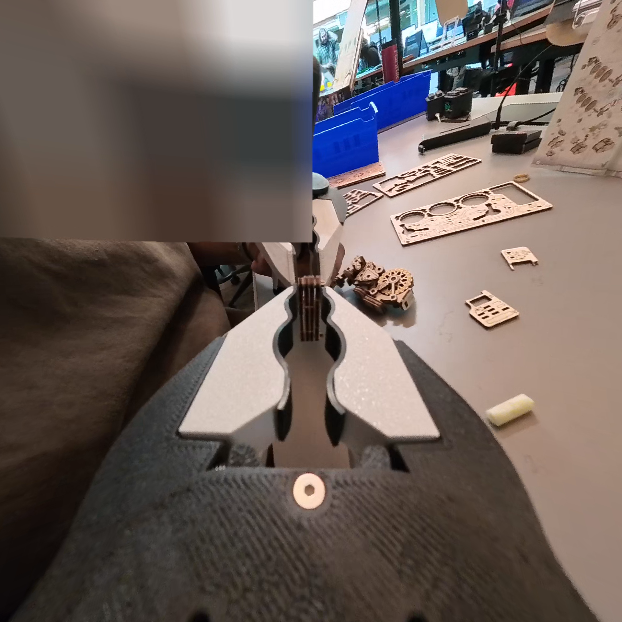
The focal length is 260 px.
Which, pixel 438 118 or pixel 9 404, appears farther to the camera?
pixel 438 118

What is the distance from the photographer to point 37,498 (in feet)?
0.440

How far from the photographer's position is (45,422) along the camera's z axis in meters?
0.145

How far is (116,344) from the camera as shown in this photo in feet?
0.641

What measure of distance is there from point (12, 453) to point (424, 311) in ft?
0.952

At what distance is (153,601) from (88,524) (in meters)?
0.021

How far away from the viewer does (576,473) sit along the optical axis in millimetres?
134

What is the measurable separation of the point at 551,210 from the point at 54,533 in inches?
19.51

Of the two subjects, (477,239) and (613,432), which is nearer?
(613,432)

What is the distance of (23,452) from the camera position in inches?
5.28

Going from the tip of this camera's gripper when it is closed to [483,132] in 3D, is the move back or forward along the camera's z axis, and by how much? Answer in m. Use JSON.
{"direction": "forward", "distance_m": 0.386}

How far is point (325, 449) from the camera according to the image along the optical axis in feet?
0.600

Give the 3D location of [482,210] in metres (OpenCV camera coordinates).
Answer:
(0.219, -0.128, 0.333)

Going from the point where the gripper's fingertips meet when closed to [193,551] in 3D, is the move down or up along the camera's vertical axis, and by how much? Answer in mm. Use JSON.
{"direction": "down", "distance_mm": 54}

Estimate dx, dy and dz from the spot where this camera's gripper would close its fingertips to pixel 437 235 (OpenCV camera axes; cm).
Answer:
(15.8, -8.0, 17.4)

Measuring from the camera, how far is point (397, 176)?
0.516m

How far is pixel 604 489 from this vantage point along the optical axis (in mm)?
127

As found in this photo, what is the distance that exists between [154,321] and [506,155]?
57.9 cm

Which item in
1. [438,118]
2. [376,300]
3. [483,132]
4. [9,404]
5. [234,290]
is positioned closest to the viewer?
[9,404]

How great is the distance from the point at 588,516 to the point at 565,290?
16.6 centimetres

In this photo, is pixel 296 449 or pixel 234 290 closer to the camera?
pixel 296 449

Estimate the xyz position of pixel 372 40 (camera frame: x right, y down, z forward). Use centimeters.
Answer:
(105.4, -464.3, 448.2)

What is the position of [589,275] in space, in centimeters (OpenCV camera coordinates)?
(23.2, -2.9, 21.7)

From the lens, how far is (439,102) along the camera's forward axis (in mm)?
730

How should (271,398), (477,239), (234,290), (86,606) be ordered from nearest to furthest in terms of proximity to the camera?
(86,606)
(271,398)
(477,239)
(234,290)

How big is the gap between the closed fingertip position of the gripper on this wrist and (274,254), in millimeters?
36

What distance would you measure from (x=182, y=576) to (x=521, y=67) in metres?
2.740
